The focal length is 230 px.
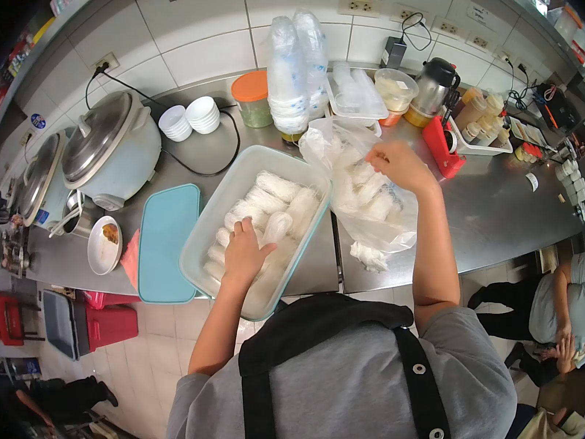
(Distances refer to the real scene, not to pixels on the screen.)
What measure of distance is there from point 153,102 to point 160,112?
0.051 m

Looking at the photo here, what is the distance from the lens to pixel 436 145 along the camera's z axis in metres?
0.617

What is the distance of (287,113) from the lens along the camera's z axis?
1.697 ft

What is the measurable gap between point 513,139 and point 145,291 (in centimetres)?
153.9

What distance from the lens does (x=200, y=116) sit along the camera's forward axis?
25.22 inches

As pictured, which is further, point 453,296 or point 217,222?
point 217,222

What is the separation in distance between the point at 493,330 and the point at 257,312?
57.10 inches

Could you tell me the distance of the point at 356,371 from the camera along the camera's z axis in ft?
0.565

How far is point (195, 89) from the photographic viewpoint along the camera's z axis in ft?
2.188

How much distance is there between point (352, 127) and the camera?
498 millimetres

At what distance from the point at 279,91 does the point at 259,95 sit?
0.159 metres

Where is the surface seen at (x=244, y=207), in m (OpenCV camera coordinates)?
(-0.123, -0.032, 0.576)

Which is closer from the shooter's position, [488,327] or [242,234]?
[242,234]

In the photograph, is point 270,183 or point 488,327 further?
point 488,327

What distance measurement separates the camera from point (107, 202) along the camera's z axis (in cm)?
54.5

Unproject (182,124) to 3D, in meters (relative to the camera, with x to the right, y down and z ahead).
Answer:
(-0.373, -0.321, 0.648)

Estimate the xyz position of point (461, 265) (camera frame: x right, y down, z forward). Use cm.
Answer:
(53.9, 14.3, 56.3)

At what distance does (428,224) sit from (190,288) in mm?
538

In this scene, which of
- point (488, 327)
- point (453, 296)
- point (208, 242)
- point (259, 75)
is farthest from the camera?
point (488, 327)

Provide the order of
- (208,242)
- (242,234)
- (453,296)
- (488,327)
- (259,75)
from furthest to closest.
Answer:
(488,327) → (259,75) → (208,242) → (242,234) → (453,296)

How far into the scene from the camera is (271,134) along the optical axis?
750 millimetres

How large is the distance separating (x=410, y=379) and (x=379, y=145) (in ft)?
1.157

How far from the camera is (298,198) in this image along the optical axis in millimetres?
550
